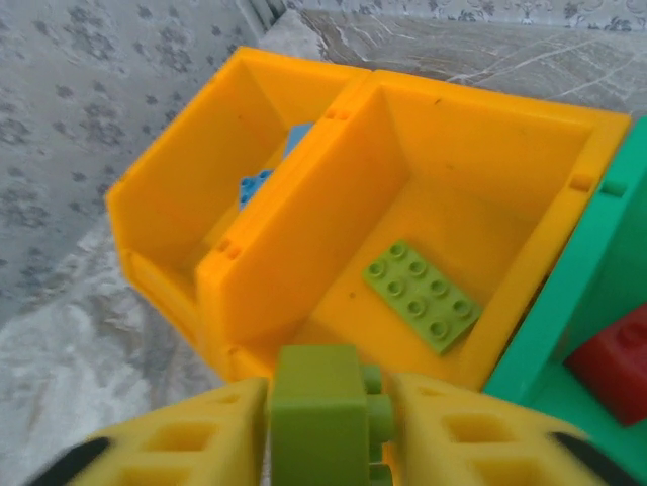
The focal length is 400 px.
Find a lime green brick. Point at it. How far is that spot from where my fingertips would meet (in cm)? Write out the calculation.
Where the fingertips would meet: at (329, 393), depth ≈ 9.3 cm
Lime green brick: at (409, 284), depth ≈ 21.5 cm
Ahead = object depth - fingertip depth = 21.5 - 9.3 = 12.2 cm
Right of the fingertips ≈ 4.5 cm
Down from the fingertips ≈ -1.3 cm
Straight-line distance = √(ahead² + right² + down²) = √(12.2² + 4.5² + (-1.3)²) = 13.1 cm
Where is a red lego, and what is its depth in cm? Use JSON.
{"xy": [610, 363], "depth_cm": 15.7}
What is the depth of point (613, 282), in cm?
18.0
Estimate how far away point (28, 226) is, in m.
0.404
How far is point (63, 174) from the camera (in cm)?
40.9
